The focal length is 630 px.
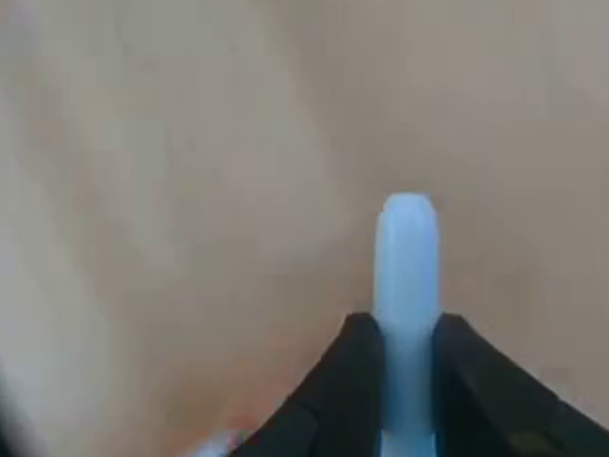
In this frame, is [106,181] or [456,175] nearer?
[456,175]

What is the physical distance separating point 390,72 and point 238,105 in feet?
0.203

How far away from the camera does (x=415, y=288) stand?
3.56 inches

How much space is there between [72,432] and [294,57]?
19.3cm

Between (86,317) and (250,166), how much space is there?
0.329 feet

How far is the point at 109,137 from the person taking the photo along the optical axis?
0.892 feet

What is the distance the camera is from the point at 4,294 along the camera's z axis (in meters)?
0.291

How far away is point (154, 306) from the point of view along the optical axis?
0.277m

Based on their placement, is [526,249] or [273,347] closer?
[526,249]

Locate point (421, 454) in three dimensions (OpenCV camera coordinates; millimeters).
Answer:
(17, 33, 90)

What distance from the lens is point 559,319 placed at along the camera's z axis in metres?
0.242

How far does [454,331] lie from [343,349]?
0.019m

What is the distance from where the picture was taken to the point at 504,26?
0.235 metres

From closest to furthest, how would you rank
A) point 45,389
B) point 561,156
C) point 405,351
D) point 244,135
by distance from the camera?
point 405,351
point 561,156
point 244,135
point 45,389

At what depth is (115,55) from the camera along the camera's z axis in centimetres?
26.7

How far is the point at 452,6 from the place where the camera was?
238mm

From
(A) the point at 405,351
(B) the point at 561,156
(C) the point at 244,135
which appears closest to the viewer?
(A) the point at 405,351

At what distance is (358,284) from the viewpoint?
0.844 ft

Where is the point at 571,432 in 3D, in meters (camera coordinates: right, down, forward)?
(0.028, 0.022, 0.065)

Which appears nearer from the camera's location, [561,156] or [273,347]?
[561,156]

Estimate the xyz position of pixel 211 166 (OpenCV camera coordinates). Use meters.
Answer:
(-0.037, -0.025, 0.264)

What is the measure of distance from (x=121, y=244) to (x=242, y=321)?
6.1cm
